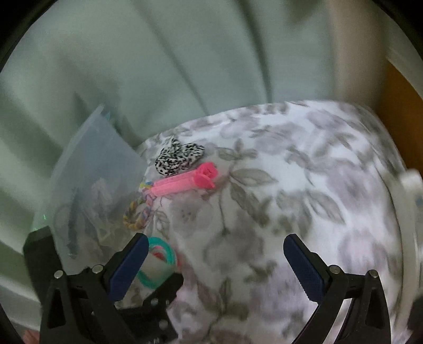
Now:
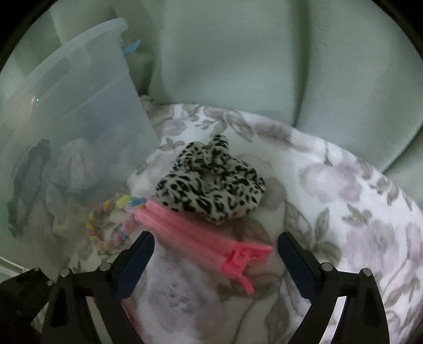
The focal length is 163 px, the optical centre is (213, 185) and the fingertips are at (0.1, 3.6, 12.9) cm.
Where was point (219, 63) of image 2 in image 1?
[158, 105]
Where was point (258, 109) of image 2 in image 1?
[188, 118]
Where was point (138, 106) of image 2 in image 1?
[128, 147]
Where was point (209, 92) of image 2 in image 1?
[160, 123]
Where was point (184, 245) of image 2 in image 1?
[176, 184]
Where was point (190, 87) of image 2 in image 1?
[149, 125]
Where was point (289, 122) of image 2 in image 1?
[204, 114]
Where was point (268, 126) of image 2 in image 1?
[196, 123]
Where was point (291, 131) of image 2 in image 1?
[207, 118]
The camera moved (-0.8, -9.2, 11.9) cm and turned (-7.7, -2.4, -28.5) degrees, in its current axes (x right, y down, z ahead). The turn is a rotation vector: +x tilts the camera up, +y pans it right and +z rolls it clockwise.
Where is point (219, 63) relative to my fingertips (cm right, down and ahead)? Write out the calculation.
In image 1: (158, 105)
Lens distortion: too large to triangulate
Depth by eye ≈ 13.6 cm
Right of the camera ≈ 0.7 cm
Down from the camera ≈ -12.8 cm
Offset = (right, down, depth) - fingertips = (0.7, -12.8, 13.6) - (0.1, 3.6, 12.9) = (0.6, -16.4, 0.7) cm
If I closed now, would that point be between the fingertips? no
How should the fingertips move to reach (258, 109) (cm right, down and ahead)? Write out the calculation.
In image 1: (188, 118)
Lens distortion: too large to triangulate
Depth by eye ≈ 16.4 cm
Right of the camera ≈ 5.0 cm
Down from the camera ≈ -8.5 cm
Offset = (right, down, depth) - fingertips = (5.0, -8.5, 16.4) - (0.1, 3.6, 12.9) = (4.9, -12.1, 3.5) cm
If I closed now, would that point be between the fingertips? no
